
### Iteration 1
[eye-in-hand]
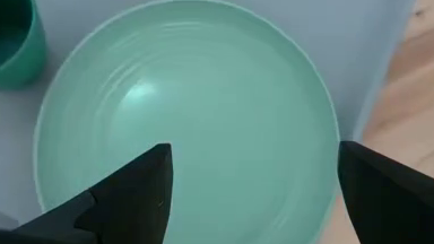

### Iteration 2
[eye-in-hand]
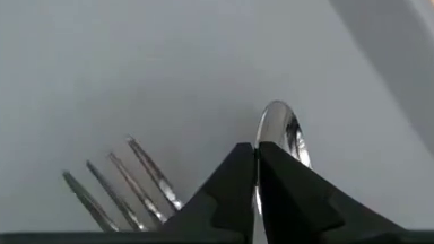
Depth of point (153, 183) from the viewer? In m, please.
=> 0.13m
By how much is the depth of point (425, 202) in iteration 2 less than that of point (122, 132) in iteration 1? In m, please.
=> 0.16m
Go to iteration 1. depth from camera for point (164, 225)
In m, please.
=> 0.10m
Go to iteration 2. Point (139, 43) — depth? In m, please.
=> 0.13m
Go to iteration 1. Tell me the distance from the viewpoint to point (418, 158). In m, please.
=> 0.40m
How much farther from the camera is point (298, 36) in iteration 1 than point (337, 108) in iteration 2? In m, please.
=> 0.23m
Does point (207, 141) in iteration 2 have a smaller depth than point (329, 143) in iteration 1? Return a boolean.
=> true
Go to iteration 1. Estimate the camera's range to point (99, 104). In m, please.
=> 0.31m
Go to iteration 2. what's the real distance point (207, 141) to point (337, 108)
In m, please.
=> 0.05m
